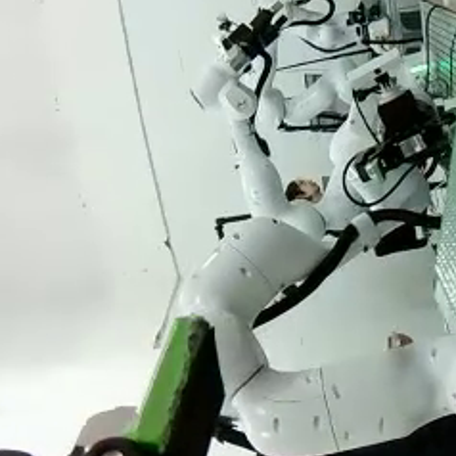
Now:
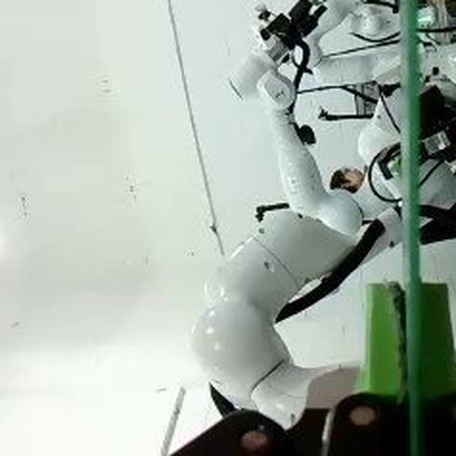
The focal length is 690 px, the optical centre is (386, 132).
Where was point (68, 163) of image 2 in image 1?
[21, 180]
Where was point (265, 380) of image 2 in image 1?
[246, 385]
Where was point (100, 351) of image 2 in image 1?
[57, 369]
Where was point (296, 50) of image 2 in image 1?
[257, 60]
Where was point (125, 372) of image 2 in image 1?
[83, 390]
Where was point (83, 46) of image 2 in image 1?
[36, 61]
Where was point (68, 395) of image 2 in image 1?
[26, 414]
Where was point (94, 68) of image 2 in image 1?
[48, 82]
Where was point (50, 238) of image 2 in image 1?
[4, 255]
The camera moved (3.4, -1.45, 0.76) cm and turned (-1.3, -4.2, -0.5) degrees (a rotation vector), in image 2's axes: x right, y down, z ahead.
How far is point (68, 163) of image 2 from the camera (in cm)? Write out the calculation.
In image 1: (21, 180)
Lens distortion: too large to triangulate
Depth ≈ 522.9 cm
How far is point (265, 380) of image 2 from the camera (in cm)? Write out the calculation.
In image 1: (246, 385)
Lens distortion: too large to triangulate
Depth ≈ 81.3 cm
